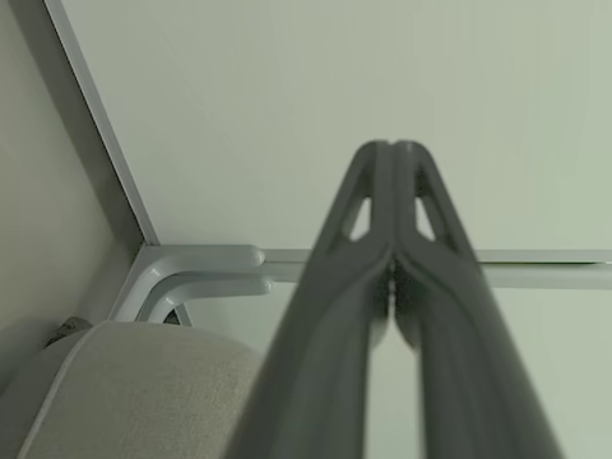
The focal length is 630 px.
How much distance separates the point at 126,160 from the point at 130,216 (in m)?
0.20

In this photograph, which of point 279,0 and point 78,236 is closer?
point 279,0

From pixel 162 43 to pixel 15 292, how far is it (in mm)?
345

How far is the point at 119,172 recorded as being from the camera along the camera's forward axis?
870mm

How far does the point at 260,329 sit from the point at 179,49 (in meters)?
0.50

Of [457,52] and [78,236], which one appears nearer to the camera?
[457,52]

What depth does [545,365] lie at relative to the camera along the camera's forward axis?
1.05 m

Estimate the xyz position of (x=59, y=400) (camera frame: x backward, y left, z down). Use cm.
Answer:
(-68.2, 24.3, 16.8)

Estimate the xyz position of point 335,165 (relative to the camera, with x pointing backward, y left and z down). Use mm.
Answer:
(-800, -41, -84)

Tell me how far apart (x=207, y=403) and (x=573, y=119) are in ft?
1.66

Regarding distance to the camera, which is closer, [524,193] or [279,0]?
[279,0]

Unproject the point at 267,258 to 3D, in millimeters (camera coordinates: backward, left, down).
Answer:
(-954, 54, 39)

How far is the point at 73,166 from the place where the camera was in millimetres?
880

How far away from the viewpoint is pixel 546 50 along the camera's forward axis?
0.63m

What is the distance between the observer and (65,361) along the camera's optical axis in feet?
2.36

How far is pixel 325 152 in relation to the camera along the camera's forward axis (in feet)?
2.59

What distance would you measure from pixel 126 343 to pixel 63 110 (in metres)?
0.33

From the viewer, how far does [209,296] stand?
1.00 metres

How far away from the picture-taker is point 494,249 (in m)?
0.86

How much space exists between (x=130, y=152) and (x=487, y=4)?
19.61 inches

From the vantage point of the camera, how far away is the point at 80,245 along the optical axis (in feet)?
3.00
